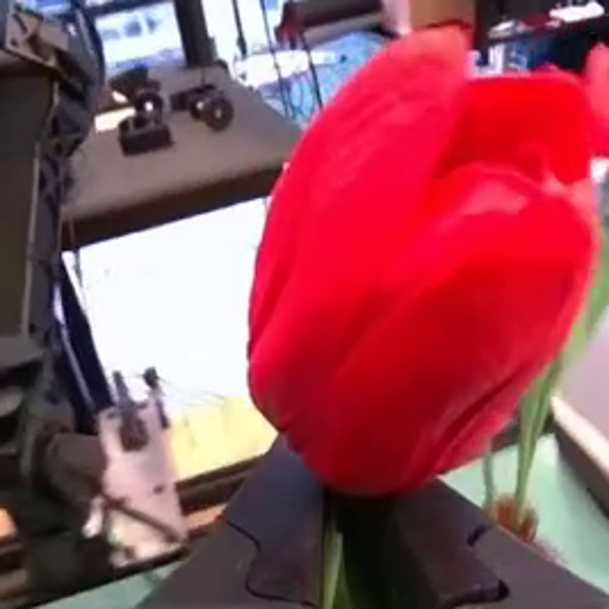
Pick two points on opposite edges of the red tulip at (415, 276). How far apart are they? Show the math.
Actual span ≈ 4.6 cm
Edge pixels: (329, 485), (497, 78)
Span in the image = sqrt((497 - 329)^2 + (485 - 78)^2) = 440 px
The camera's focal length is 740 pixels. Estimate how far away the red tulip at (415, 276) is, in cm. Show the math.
Distance from the camera = focal length * actual span / span in the image = 740 * 4.6 / 440 = 7.7 cm
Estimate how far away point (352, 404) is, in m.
0.079
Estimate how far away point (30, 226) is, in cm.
47.6
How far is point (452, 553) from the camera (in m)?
0.068
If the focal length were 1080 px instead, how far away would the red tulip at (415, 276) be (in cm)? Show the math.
Distance from the camera = focal length * actual span / span in the image = 1080 * 4.6 / 440 = 11.3 cm
